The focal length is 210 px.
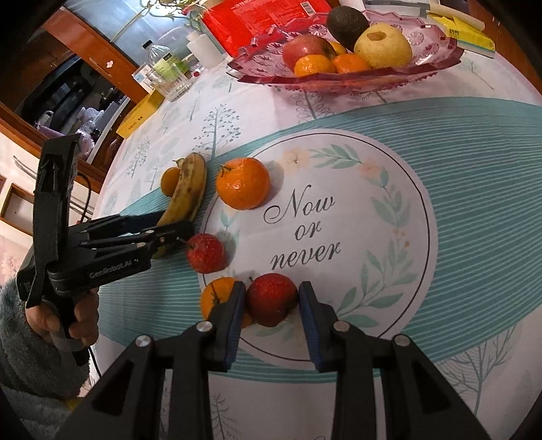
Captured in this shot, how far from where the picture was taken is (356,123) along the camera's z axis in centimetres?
16.7

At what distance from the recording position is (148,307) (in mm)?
200

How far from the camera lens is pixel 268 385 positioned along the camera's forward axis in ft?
0.41

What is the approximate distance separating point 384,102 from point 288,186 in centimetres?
14.4

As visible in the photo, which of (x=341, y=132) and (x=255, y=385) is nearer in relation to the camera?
(x=255, y=385)

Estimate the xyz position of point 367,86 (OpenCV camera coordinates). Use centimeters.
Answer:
(7.5, -11.4, 11.8)

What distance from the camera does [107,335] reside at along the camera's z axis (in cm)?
22.8

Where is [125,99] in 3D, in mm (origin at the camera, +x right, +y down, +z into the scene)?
(-1274, -1162, 1179)

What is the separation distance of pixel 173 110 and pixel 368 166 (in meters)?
0.45

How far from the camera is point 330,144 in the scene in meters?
0.17

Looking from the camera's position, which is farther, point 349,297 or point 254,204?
point 254,204

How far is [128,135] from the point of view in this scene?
507 millimetres

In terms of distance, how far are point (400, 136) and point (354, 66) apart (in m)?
0.09

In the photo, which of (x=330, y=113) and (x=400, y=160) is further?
(x=330, y=113)

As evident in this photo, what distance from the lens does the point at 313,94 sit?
204 mm

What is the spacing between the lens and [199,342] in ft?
0.23

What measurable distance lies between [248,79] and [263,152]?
0.254ft
